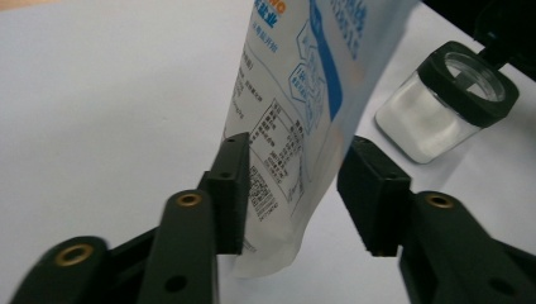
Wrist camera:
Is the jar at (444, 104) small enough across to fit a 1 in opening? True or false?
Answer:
false
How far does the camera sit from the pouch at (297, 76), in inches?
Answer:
3.1 in
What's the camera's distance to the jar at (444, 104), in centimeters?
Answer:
21.8 cm
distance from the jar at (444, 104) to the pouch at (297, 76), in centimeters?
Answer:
19.3 cm
